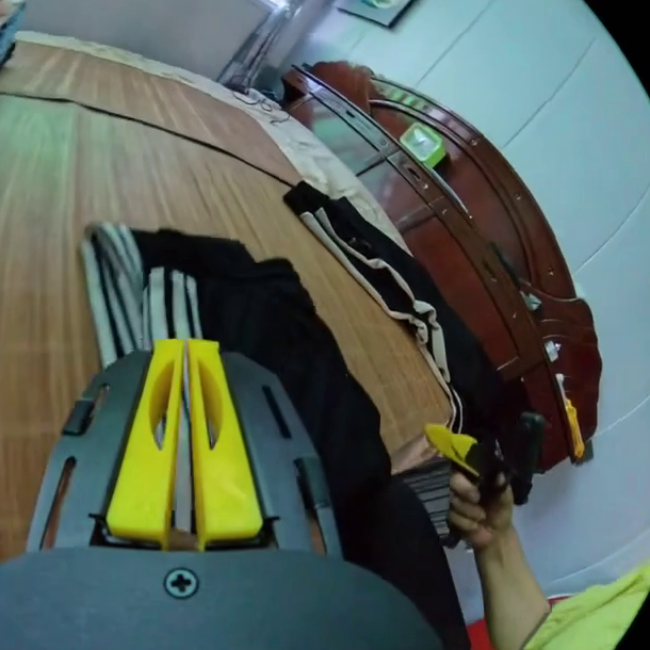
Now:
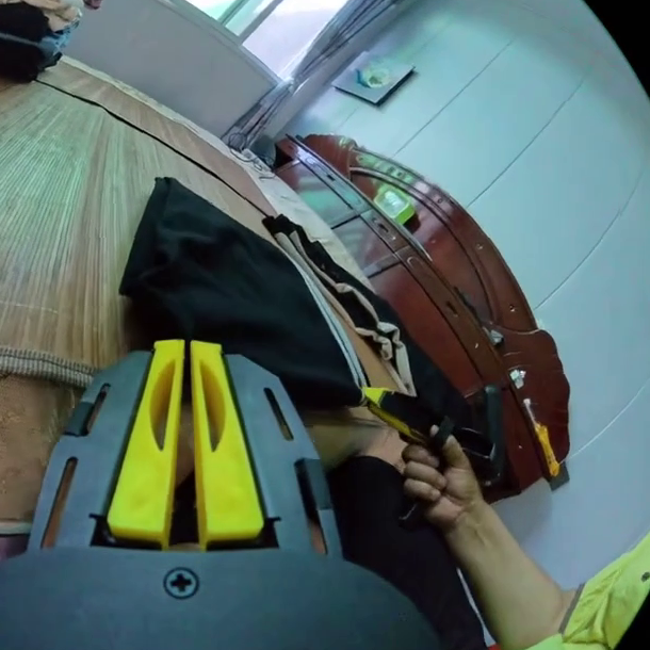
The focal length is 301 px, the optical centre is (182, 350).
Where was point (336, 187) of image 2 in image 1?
[356, 124]
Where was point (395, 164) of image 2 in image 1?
[420, 96]
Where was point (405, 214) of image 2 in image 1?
[436, 156]
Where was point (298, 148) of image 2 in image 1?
[308, 80]
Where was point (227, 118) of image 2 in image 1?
[223, 54]
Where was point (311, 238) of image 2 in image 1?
[337, 194]
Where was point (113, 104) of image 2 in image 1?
[88, 90]
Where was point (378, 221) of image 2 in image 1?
[408, 165]
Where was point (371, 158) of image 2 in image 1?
[392, 88]
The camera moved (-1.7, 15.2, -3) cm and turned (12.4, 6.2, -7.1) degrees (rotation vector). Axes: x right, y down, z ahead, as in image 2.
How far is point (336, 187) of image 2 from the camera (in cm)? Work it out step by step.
Match in image 1: (356, 124)
Lens distortion: too large to triangulate
Depth ≈ 121.2 cm
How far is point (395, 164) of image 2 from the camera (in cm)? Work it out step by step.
Match in image 1: (420, 96)
Lens distortion: too large to triangulate
Depth ≈ 109.1 cm
